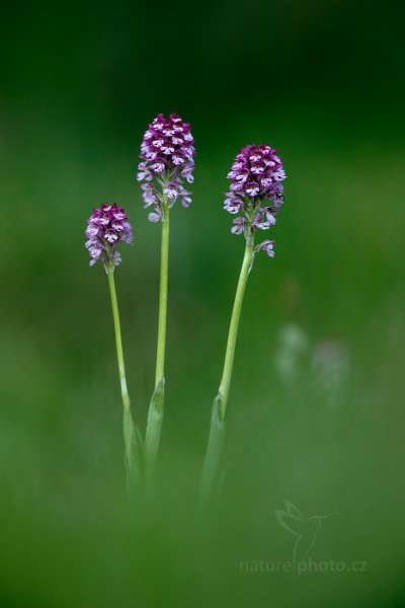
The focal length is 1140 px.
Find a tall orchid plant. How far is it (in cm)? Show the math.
Pixel: (162, 199)
Edges: (150, 484), (189, 126)
Size in the image = √((189 - 150)² + (484 - 126)²) = 360 px
Actual size ≈ 14.2 cm
Distance from the camera = focal length × actual size / size in the image = 1140 × 14.2 / 360 = 45.0 cm
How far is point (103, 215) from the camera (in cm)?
45.5
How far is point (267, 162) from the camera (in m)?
0.437
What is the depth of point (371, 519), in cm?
27.1
